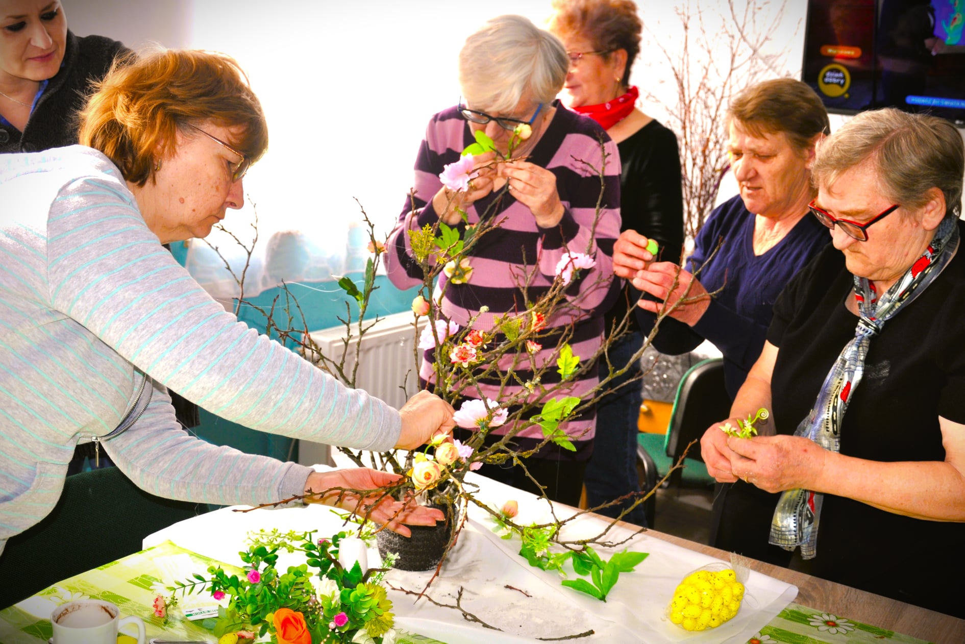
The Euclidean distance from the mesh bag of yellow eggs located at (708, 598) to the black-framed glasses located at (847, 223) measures 2 feet.
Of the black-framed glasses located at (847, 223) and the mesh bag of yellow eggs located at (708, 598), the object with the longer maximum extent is the black-framed glasses.
